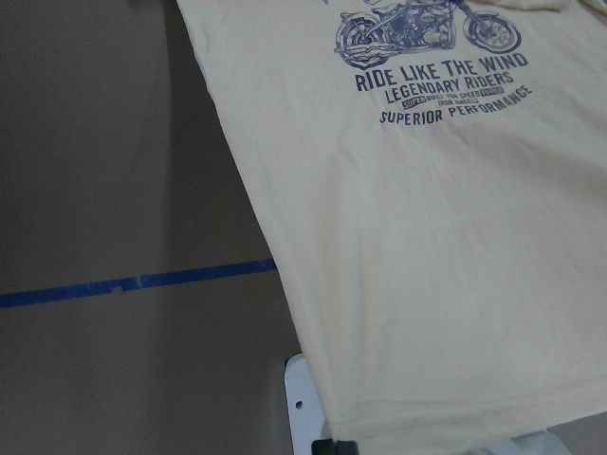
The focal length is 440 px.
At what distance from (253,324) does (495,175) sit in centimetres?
22.4

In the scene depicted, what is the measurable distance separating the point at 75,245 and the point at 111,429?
0.482ft

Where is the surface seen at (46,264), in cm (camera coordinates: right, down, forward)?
(-19.2, 2.6, 32.9)

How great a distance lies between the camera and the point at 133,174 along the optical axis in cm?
34.4

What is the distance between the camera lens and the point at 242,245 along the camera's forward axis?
36.8 centimetres

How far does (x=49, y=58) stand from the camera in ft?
1.066

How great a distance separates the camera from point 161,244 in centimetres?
35.1

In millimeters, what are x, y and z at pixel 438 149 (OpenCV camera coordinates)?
(99, -59, 323)

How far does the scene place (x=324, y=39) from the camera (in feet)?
1.128

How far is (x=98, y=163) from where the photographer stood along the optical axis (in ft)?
1.103

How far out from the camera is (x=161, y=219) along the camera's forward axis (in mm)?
350

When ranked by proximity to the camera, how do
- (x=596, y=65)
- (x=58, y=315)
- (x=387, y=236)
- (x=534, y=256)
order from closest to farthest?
1. (x=387, y=236)
2. (x=534, y=256)
3. (x=58, y=315)
4. (x=596, y=65)

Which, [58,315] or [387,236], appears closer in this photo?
[387,236]

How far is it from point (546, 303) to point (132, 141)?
31.9 cm

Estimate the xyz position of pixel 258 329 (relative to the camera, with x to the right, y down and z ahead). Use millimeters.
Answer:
(-39, 84, 374)

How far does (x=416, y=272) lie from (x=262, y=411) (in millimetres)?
196

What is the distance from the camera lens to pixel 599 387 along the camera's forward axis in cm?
26.4

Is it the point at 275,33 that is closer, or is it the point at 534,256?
the point at 534,256

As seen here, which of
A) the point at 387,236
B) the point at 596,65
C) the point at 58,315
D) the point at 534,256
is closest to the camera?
the point at 387,236

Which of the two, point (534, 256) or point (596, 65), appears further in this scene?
point (596, 65)

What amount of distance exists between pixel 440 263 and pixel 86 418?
0.288m

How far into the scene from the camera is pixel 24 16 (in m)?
0.319

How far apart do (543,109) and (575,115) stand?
28 mm
